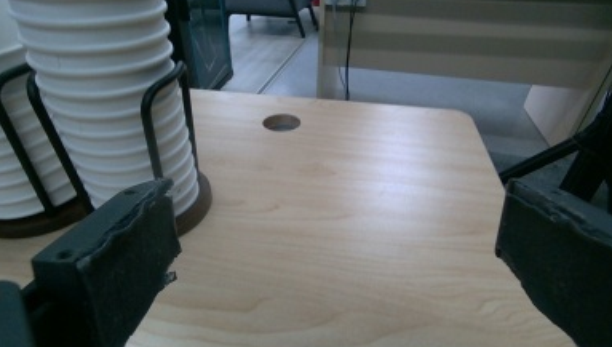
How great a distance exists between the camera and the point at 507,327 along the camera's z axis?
0.736 feet

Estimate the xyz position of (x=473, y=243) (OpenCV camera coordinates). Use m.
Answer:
(0.138, 0.058, 0.283)

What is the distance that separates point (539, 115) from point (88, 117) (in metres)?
2.225

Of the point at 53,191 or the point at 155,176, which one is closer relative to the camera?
the point at 155,176

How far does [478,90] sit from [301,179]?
2322 mm

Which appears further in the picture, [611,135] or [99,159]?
[611,135]

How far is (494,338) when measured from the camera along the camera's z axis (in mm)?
218

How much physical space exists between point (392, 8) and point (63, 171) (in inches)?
57.07

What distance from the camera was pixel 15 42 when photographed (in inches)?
9.40

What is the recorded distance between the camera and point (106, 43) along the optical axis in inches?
7.73

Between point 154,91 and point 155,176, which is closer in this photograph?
point 154,91

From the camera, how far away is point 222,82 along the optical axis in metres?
2.106

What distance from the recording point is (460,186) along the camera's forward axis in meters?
0.347

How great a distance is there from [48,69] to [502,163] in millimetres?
1735

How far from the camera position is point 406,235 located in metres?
0.290

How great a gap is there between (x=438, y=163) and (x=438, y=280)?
0.163 metres

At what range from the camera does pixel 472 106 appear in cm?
208.2

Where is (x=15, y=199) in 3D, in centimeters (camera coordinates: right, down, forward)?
(-23.0, 2.0, 27.3)

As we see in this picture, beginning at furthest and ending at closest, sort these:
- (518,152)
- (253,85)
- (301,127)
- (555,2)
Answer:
(253,85)
(518,152)
(555,2)
(301,127)

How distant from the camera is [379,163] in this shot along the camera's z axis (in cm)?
37.8

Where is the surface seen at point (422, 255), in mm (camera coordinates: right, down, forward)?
(92, 64, 273)

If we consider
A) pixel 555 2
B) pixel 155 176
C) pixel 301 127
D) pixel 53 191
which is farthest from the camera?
pixel 555 2

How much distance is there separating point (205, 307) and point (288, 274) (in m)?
0.062
